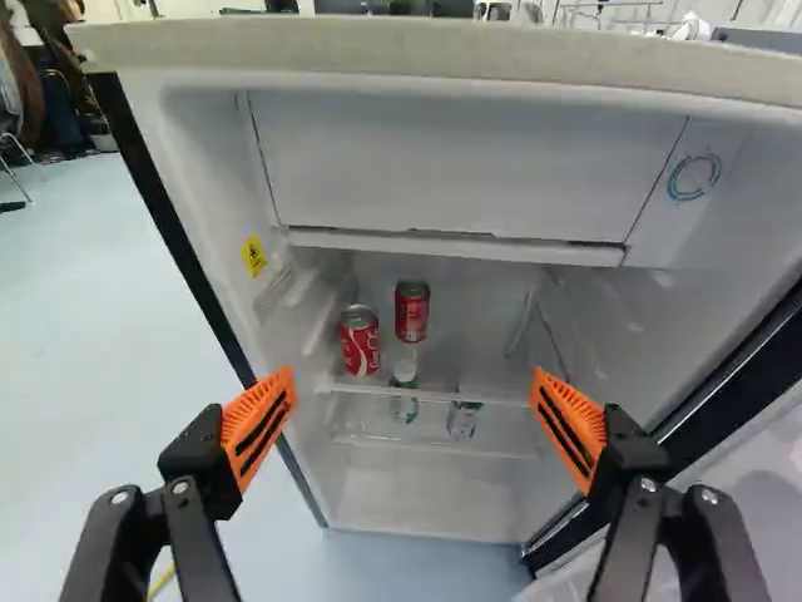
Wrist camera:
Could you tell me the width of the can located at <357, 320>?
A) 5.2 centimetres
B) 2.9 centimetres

A

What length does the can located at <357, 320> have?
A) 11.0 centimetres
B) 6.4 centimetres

A

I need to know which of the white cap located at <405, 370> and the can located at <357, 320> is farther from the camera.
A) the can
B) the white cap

B

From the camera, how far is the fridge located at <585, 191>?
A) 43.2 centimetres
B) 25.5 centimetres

B

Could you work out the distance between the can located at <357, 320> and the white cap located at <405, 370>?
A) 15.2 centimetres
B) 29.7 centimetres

A

